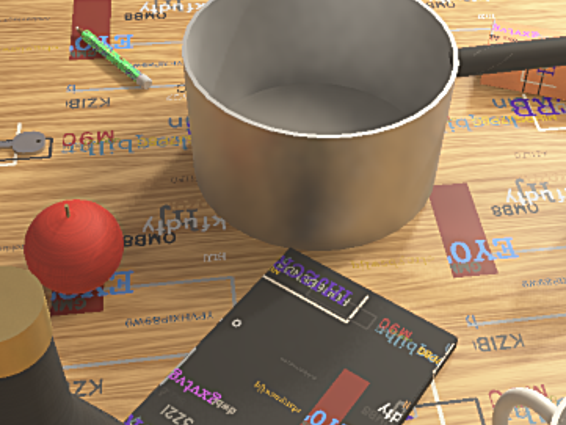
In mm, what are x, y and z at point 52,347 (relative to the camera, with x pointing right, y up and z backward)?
(-73, -42, -323)

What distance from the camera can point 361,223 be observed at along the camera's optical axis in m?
0.705

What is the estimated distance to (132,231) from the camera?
734 mm

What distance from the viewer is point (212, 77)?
0.784 m

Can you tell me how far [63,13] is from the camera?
920 millimetres

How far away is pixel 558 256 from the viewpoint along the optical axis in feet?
2.357

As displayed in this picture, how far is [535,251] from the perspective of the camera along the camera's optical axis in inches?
28.41

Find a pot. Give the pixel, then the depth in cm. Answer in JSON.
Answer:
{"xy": [342, 83], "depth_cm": 84.5}

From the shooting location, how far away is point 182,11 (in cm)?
92.5

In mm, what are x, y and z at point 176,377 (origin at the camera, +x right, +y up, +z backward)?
(-66, -103, -634)

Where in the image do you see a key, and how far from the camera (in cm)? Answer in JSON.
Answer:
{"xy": [22, 143], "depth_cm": 79.2}

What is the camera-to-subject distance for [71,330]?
673 mm
